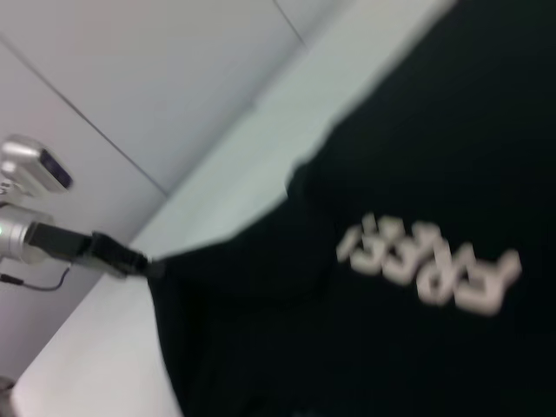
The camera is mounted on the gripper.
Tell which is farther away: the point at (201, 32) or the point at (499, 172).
It's the point at (201, 32).
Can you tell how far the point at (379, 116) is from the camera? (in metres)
Looks like 0.633m.
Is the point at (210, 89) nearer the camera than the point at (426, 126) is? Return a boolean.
False
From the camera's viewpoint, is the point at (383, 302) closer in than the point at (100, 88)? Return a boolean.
True
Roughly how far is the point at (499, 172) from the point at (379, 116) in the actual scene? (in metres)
Approximately 0.218m.
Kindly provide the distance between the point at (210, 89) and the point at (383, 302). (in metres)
My estimate is 0.653m.
